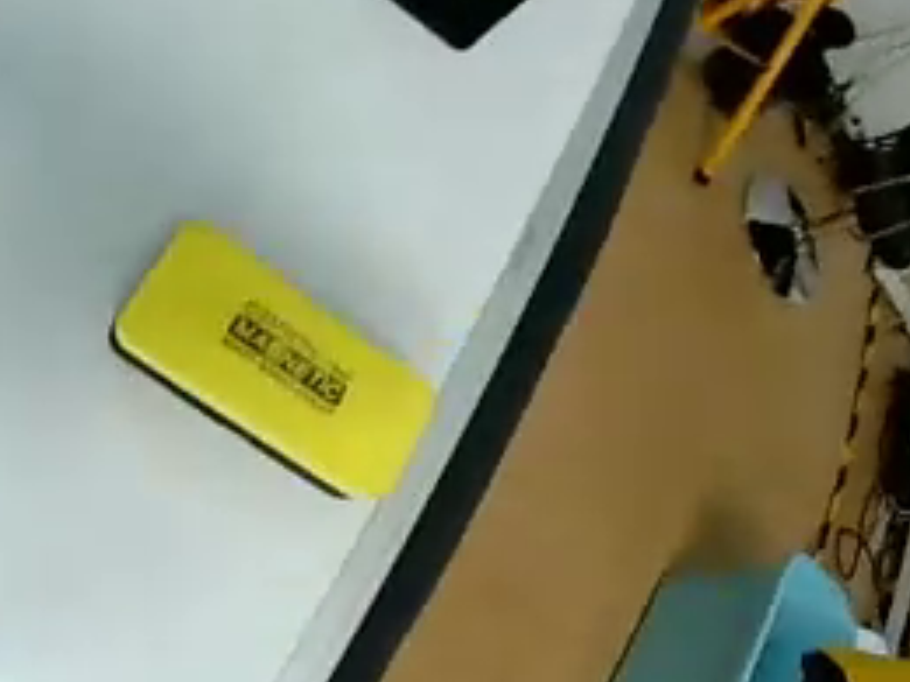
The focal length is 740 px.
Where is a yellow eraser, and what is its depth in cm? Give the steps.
Position in the image: (274, 365)
Endpoints: (145, 275), (412, 455)
Apparent size = √((412 − 145)² + (455 − 275)²) = 322 px
Real size ≈ 11.0 cm
Depth = focal length × real size / apparent size = 740 × 11.0 / 322 = 25.3 cm
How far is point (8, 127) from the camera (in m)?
0.236
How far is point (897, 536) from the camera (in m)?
1.945
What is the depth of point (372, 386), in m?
0.256
